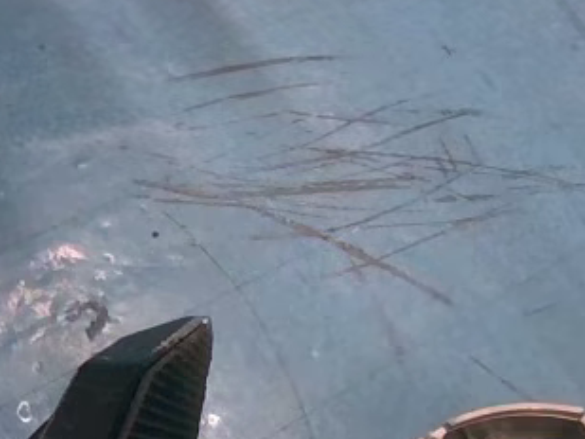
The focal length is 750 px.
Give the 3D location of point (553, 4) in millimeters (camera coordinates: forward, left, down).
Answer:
(251, -88, -72)

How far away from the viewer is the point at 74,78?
0.209 meters

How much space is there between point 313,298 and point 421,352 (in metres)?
0.029

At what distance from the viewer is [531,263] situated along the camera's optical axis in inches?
7.58

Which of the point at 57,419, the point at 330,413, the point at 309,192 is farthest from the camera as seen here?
the point at 309,192

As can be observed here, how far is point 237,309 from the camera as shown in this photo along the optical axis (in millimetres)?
177

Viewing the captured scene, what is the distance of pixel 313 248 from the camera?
189 mm

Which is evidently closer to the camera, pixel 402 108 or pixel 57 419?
pixel 57 419

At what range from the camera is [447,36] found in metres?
0.235

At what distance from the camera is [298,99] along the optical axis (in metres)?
0.215

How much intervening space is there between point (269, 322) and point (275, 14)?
104 millimetres

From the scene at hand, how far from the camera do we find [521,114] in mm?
220

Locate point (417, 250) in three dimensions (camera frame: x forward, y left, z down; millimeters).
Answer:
(191, -32, 8)

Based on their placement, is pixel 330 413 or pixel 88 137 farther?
pixel 88 137

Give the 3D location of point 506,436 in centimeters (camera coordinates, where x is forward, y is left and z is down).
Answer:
(14.4, -4.2, 4.3)

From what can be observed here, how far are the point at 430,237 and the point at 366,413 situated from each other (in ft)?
0.167

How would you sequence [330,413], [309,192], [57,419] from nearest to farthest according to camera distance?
[57,419]
[330,413]
[309,192]

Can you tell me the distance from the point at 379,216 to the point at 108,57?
89mm

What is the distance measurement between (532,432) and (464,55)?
0.127 metres

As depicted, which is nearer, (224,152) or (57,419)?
(57,419)

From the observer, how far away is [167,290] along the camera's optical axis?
0.177 meters

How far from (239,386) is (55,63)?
0.106 m

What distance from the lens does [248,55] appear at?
0.222 meters
